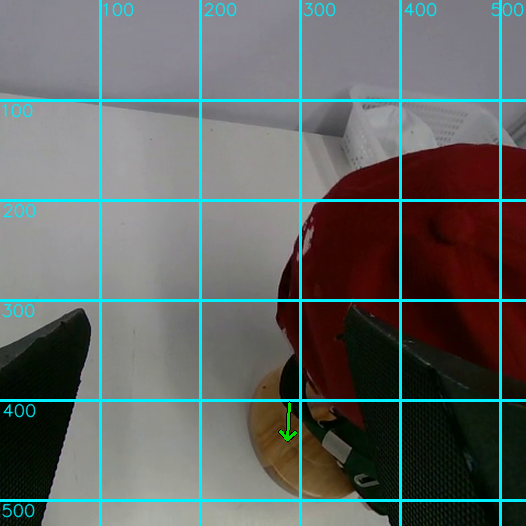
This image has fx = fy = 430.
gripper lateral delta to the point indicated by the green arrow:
Right: 7.3 centimetres
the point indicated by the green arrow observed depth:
44.4 centimetres
